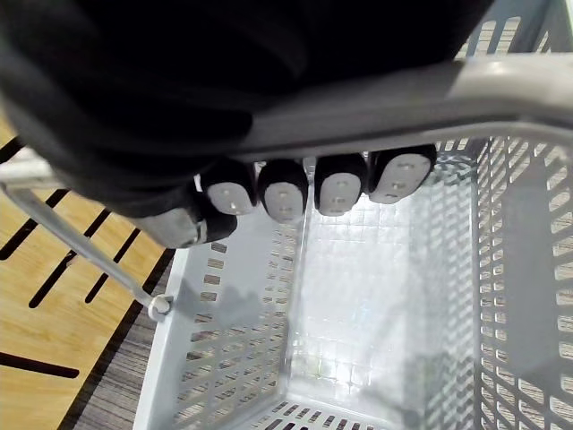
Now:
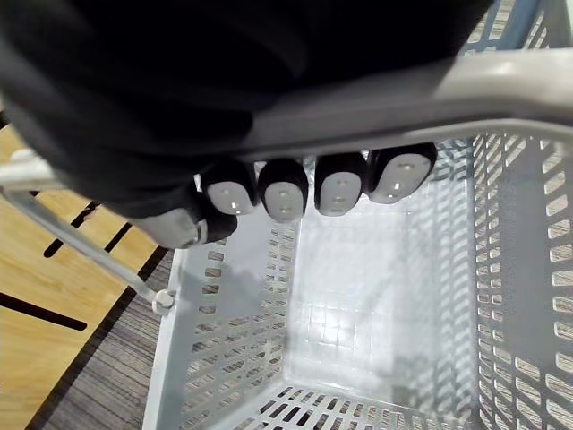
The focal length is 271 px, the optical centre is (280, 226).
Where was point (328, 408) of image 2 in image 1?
[324, 425]
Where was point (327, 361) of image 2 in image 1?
[318, 378]
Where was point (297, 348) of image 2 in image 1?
[289, 368]
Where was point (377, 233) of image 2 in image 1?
[351, 246]
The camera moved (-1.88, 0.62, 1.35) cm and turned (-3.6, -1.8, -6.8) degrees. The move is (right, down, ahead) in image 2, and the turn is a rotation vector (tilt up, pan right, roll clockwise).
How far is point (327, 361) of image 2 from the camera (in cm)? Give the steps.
Match in image 1: (318, 378)
Lens distortion: small
Corrected for the turn = (318, 378) rotated by (3.6, 1.8, 6.8) degrees = (309, 361)
Parallax in x = 309 - 327 = -18 px
Pixels from centre = 309 - 280 = 29 px
Depth = (focal length * move right - pixels from centre * move ahead) / parallax = (271 * (-1.88) - 29 * 1.35) / (-18) = (-509.48 - 39.15) / (-18) = -548.63 / (-18) = 30.5 cm
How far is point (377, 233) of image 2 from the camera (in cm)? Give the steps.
Match in image 1: (351, 246)
Lens distortion: small
Corrected for the turn = (351, 246) rotated by (3.6, 1.8, 6.8) degrees = (358, 238)
Parallax in x = 358 - 377 = -19 px
Pixels from centre = 358 - 280 = 78 px
Depth = (focal length * move right - pixels from centre * move ahead) / parallax = (271 * (-1.88) - 78 * 1.35) / (-19) = (-509.48 - 105.3) / (-19) = -614.78 / (-19) = 32.4 cm
